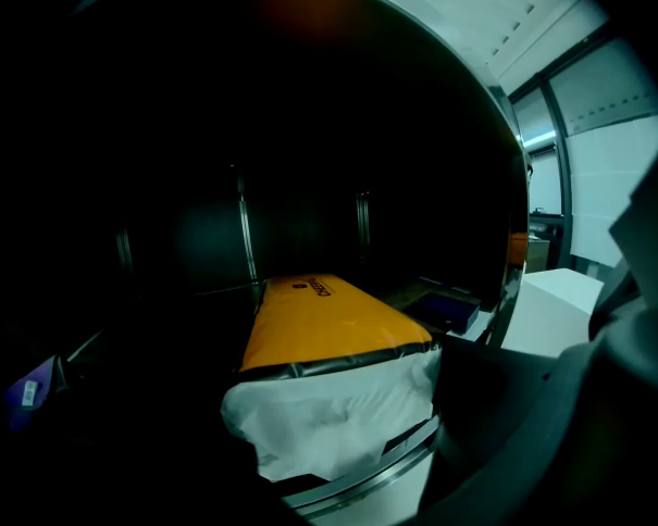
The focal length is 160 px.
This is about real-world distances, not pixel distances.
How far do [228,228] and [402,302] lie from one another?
17.07 inches

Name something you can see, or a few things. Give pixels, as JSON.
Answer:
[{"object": "box", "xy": [315, 323]}]

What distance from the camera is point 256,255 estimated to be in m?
0.425

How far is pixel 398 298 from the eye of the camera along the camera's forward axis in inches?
10.65

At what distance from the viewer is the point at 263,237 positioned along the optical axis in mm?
426

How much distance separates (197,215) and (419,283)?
55.6 centimetres

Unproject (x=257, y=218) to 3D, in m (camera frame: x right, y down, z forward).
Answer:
(-0.191, -0.117, 0.413)

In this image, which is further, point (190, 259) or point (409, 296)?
point (190, 259)

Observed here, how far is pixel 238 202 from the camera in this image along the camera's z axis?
1.273 feet

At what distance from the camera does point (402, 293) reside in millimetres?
284

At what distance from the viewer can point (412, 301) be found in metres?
0.250

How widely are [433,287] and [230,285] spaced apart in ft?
1.597

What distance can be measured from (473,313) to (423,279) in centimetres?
18.3

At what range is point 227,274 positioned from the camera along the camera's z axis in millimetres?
402

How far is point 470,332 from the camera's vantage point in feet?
0.504

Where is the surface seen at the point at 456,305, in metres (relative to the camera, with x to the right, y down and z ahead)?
(0.169, 0.058, 0.181)
